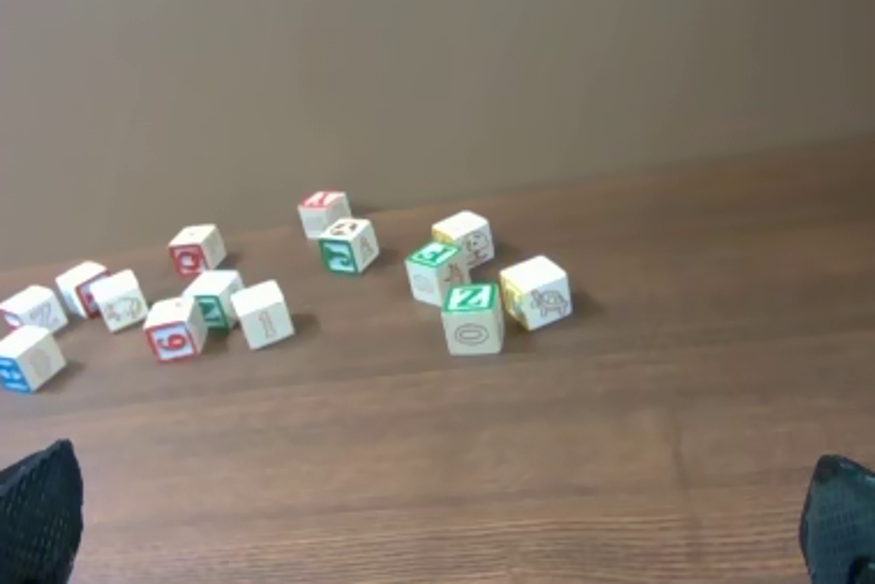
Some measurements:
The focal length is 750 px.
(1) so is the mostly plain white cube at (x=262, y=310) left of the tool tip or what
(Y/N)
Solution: Y
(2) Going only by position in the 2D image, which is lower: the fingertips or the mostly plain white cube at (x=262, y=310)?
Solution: The fingertips are lower in the 2D image.
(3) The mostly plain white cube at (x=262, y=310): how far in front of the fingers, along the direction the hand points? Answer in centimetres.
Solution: It's 33.7 centimetres.
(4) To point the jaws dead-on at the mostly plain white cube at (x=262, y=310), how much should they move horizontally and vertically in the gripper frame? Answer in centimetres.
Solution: It's 11.8 centimetres left and 18.1 centimetres down.
